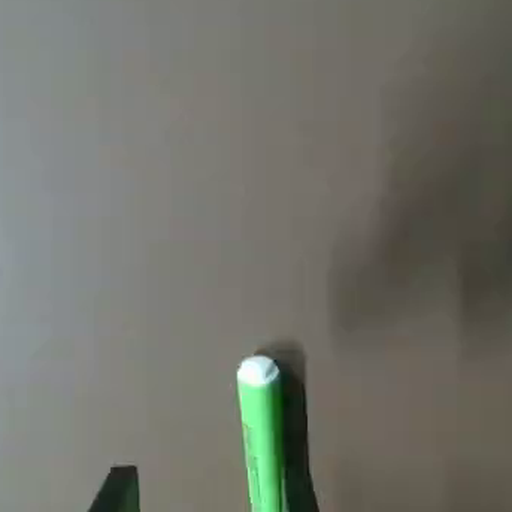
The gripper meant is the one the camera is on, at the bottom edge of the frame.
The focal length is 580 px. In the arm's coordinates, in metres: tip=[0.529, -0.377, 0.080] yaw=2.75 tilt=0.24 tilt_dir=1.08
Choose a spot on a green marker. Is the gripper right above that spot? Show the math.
Green marker: at (260, 378)
Where the gripper would land: (226, 369)
Offset right in the picture ≈ 0.013 m
Offset up in the picture ≈ 0.001 m
Picture right, in the arm's axes = (cos(yaw), sin(yaw)) = (cos(2.75), sin(2.75)) = (-0.924, 0.382)
Picture up, in the arm's axes = (-sin(yaw), cos(yaw)) = (-0.382, -0.924)
Move = offset right × picture right + offset up × picture up = 0.013 × (-0.924, 0.382) + 0.001 × (-0.382, -0.924) = (-0.012, 0.004) m
Target = tip + move = (0.529, -0.377) + (-0.012, 0.004) = (0.517, -0.373) m
Distance to move = √((-0.012)² + 0.004²) = 0.013 m
Lined up (within 0.02 m)? 0.013 < 0.02, so yes
